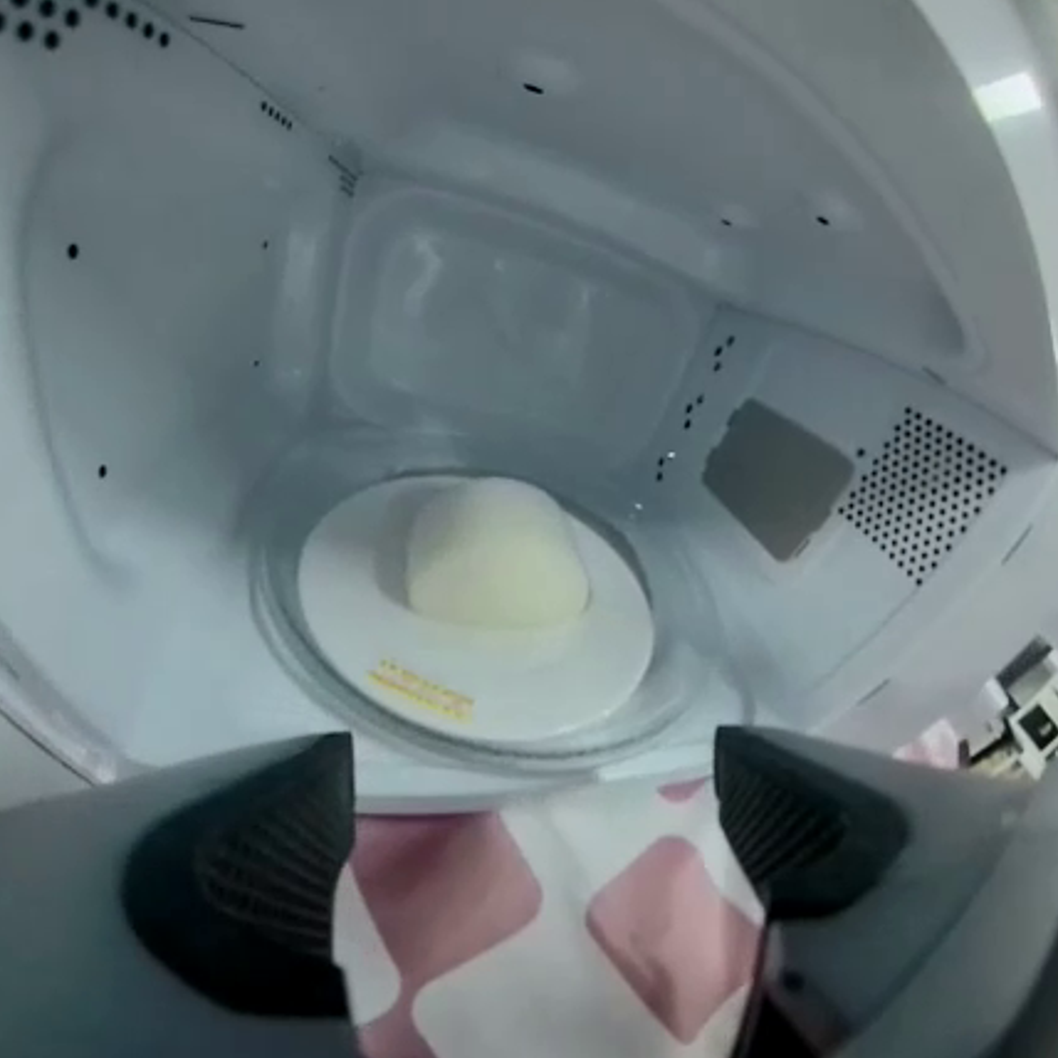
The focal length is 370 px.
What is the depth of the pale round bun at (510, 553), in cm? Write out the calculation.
Actual size ≈ 6.7 cm
Opposite edges: (409, 553), (577, 553)
Size in the image = 577 − 409 = 168 px
Distance from the camera = focal length × actual size ÷ size in the image = 370 × 6.7 ÷ 168 = 14.8 cm
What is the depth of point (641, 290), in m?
0.253
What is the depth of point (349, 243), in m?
0.193
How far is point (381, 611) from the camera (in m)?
0.127
